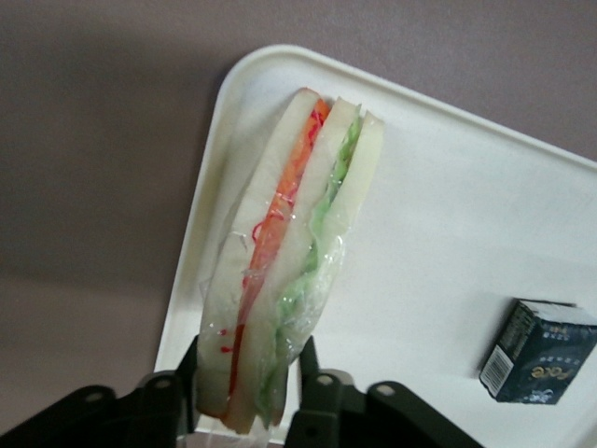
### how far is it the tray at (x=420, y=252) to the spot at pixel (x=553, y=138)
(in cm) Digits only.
10.0

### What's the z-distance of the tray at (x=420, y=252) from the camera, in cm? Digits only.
23.2

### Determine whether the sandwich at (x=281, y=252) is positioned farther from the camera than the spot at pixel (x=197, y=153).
no

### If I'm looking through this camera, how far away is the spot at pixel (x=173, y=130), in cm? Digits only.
19.1

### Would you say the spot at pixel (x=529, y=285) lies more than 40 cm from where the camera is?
no

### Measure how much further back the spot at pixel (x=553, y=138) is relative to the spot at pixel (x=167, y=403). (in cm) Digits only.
11.0

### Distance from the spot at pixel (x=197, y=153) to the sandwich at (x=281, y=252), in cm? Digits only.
9.8

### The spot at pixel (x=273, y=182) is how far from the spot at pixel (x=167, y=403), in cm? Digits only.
7.9

